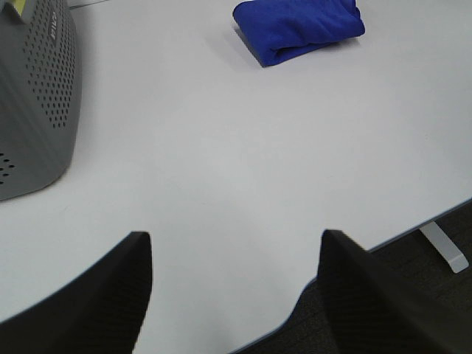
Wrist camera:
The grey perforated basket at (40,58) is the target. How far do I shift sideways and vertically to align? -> Left by 192 millimetres, up by 37 millimetres
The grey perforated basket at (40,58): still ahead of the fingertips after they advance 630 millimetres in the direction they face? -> No
